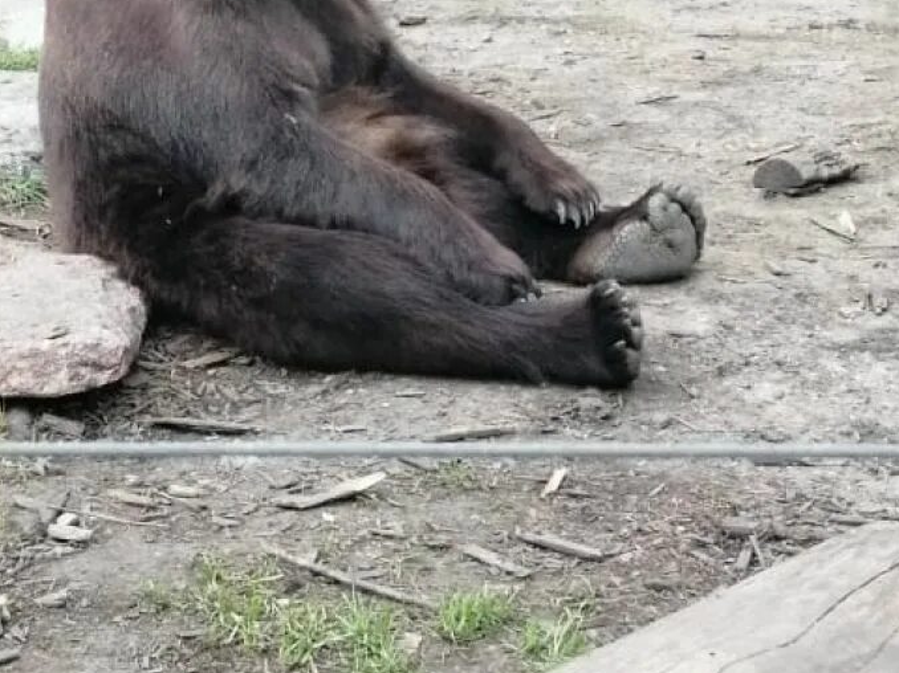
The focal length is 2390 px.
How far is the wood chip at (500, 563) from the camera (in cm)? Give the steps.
Edge pixels: (460, 546), (529, 578)
Actual size ≈ 12.0 cm
Size in pixels = √((529 − 460)² + (578 − 546)²) = 76 px
Depth = focal length × actual size / size in pixels = 2390 × 12.0 / 76 = 377.4 cm
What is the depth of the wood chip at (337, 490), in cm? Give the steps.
Edge pixels: (278, 507), (386, 479)
Actual size ≈ 18.6 cm
Size in pixels = √((386 − 278)² + (507 − 479)²) = 112 px
Depth = focal length × actual size / size in pixels = 2390 × 18.6 / 112 = 396.9 cm
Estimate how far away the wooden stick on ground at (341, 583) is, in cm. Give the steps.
Edge pixels: (267, 554), (432, 610)
Actual size ≈ 26.6 cm
Size in pixels = √((432 − 267)² + (610 − 554)²) = 174 px
Depth = focal length × actual size / size in pixels = 2390 × 26.6 / 174 = 365.4 cm
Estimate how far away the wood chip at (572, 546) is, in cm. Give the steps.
Edge pixels: (517, 533), (610, 559)
Actual size ≈ 15.3 cm
Size in pixels = √((610 − 517)² + (559 − 533)²) = 97 px
Depth = focal length × actual size / size in pixels = 2390 × 15.3 / 97 = 377.0 cm
